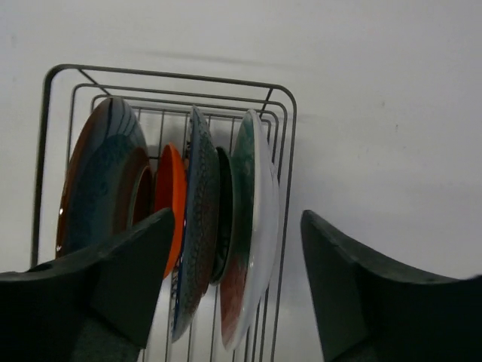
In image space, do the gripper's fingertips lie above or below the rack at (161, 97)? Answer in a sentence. The gripper's fingertips appear below the rack at (161, 97) in the shot.
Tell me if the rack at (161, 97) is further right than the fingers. no
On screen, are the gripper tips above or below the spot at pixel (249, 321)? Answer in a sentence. The gripper tips appear above the spot at pixel (249, 321) in the frame.
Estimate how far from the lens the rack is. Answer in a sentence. Its depth is about 395 mm.
